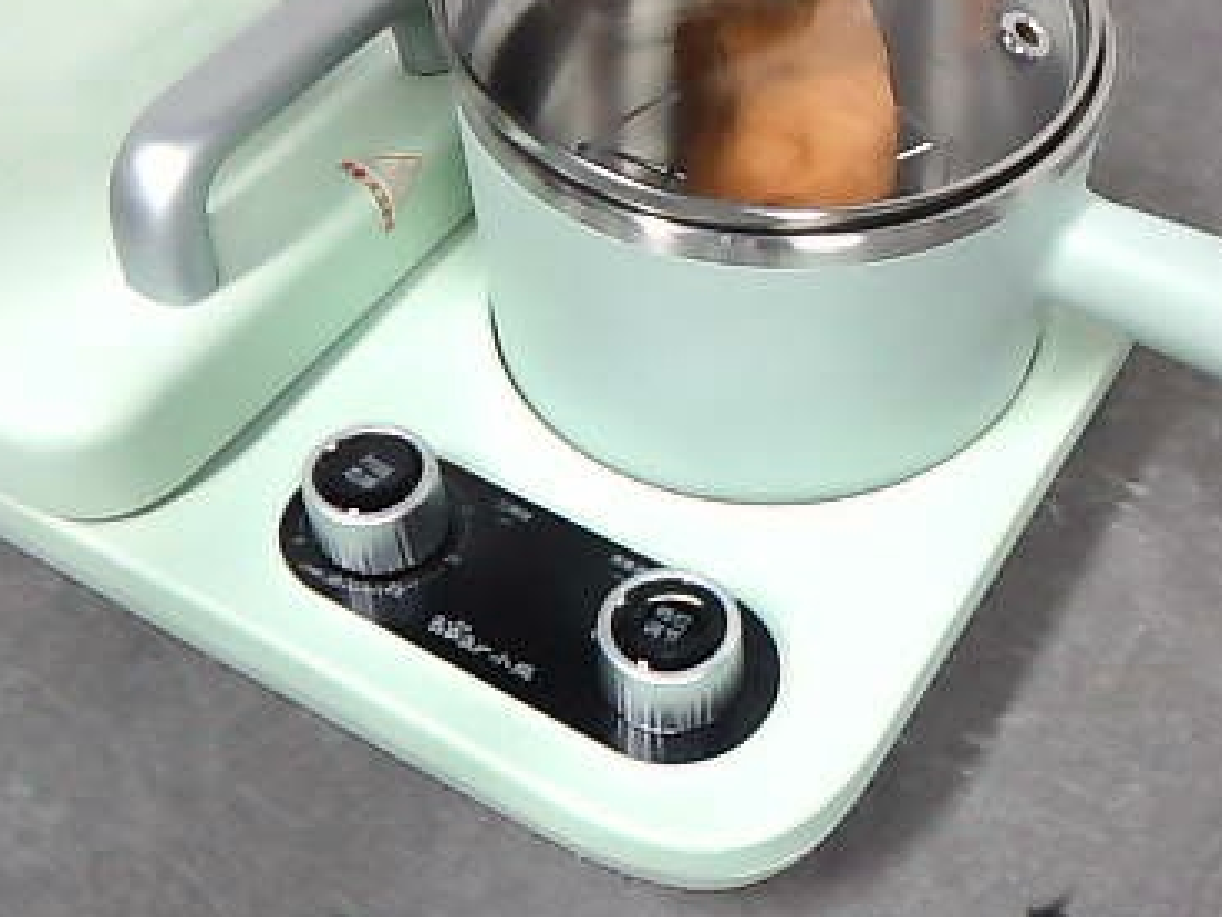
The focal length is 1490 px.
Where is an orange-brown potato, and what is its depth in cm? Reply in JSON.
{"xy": [788, 104], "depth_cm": 34.8}
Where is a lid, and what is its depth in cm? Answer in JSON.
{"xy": [695, 98], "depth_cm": 36.8}
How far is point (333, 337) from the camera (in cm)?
40.6
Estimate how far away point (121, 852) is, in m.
0.383
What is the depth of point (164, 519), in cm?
37.7
